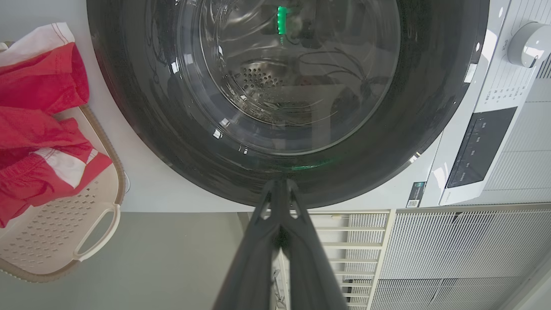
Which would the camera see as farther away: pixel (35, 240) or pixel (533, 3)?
Pixel (35, 240)
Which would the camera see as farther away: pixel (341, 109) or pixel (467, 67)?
Pixel (341, 109)
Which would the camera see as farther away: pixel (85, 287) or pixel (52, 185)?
Pixel (85, 287)
